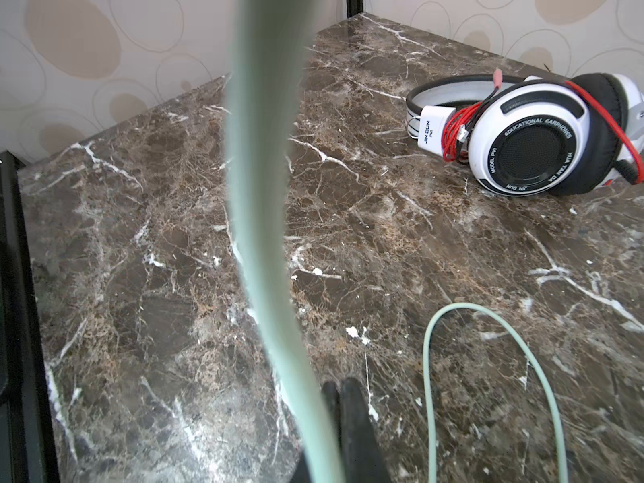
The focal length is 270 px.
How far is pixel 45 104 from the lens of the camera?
455mm

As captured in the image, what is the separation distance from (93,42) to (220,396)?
0.541 m

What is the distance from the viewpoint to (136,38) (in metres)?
0.473

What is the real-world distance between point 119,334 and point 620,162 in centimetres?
45.5

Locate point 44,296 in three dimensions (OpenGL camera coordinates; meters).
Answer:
(-0.279, -0.052, -0.296)

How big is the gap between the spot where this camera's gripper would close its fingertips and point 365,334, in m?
0.135

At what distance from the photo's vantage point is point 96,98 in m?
0.486

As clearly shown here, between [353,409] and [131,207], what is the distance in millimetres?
376

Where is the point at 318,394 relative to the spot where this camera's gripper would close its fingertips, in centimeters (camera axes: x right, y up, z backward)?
(-0.7, -1.4, -2.7)

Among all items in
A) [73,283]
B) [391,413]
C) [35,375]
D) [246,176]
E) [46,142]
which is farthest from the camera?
[46,142]

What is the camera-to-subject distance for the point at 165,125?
0.447m

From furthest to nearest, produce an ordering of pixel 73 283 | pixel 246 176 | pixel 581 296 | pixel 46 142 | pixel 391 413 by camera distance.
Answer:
pixel 46 142 → pixel 73 283 → pixel 581 296 → pixel 391 413 → pixel 246 176

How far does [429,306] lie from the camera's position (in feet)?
0.749

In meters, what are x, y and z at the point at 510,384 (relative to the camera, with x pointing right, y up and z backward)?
(0.138, -0.098, -0.188)

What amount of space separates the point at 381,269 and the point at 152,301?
0.222 m

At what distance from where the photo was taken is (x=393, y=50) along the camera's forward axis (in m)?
0.493

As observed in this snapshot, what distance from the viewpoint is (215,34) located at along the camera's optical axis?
535 mm

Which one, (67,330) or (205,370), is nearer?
(205,370)

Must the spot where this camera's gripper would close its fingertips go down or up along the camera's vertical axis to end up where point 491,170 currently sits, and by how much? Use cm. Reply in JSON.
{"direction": "up", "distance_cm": 11.3}

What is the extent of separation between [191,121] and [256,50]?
41.6 cm

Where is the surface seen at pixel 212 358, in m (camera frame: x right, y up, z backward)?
(-0.090, -0.091, -0.234)

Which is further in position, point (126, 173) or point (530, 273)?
point (126, 173)

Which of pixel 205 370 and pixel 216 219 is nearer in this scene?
pixel 205 370

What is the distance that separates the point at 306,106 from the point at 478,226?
12.01 inches

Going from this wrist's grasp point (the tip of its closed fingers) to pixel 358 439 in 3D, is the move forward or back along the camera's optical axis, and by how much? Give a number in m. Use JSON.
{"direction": "back", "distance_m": 0.029}

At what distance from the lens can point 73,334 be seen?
0.267 m

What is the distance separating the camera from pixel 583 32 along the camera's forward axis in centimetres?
37.1
